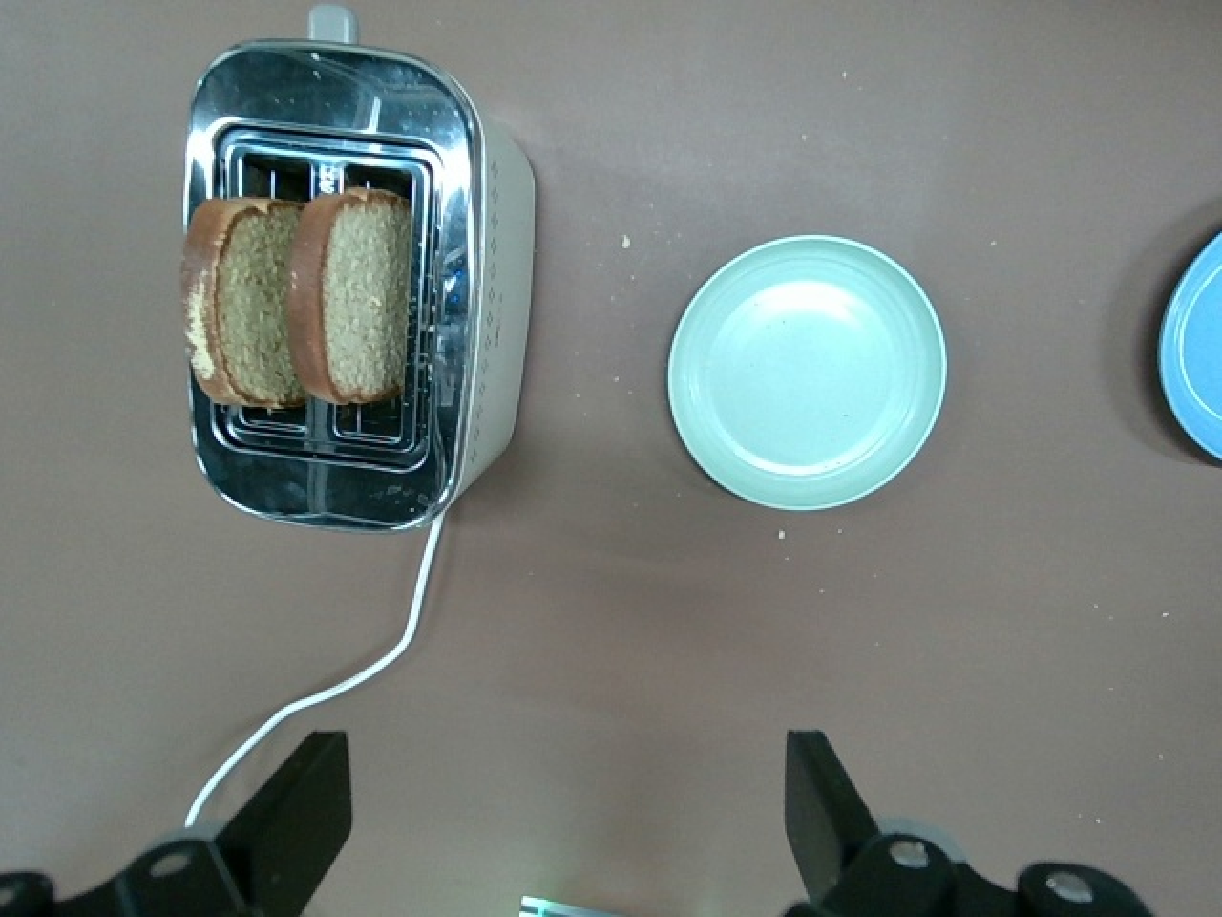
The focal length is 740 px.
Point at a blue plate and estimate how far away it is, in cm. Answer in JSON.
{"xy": [808, 354], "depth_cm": 54.6}
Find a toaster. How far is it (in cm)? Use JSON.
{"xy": [319, 115], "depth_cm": 35.9}
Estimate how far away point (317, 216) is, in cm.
33.7
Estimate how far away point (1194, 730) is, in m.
0.604
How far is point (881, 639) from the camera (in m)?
0.600
